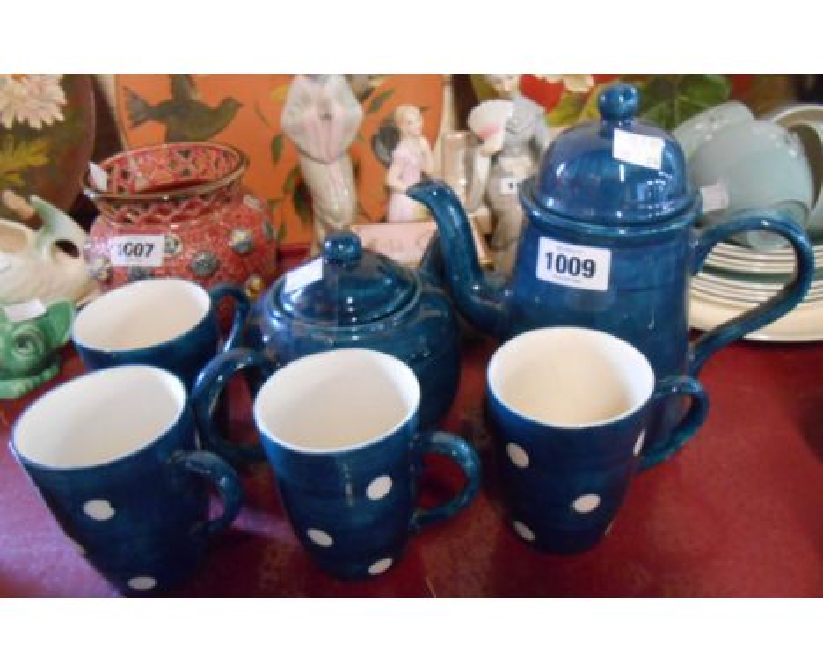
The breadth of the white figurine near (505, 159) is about 2 in.
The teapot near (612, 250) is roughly 9 in across.
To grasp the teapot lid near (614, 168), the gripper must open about 3 in.
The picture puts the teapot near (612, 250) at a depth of 23 in.
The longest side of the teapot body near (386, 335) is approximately 5 in.
